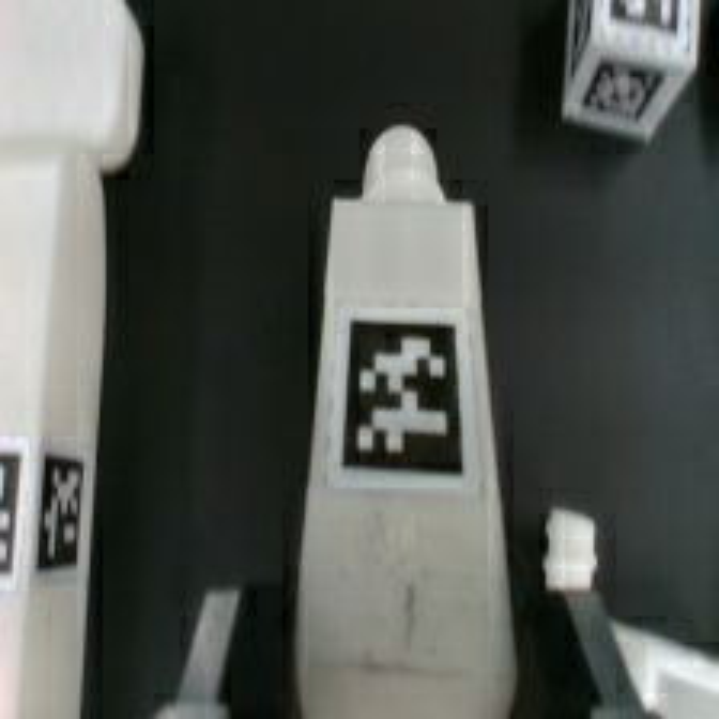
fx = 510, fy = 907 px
How far is it from pixel [508, 495] over to pixel [136, 685], in inches? Answer in JSON. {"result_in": 5.1}
Could you estimate how far pixel [104, 524] is from the camera, in inches? Answer in JSON. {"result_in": 6.9}
How far does pixel [136, 685] lie from the point of view of this shot, in inches? Answer in JSON. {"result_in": 6.7}
Distance between pixel [691, 406] and pixel [354, 515] please
Report lengths in inches. Answer in JSON. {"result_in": 5.6}
What's the z-distance of pixel [88, 46] from the camera, in inches? Answer in JSON. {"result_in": 6.8}
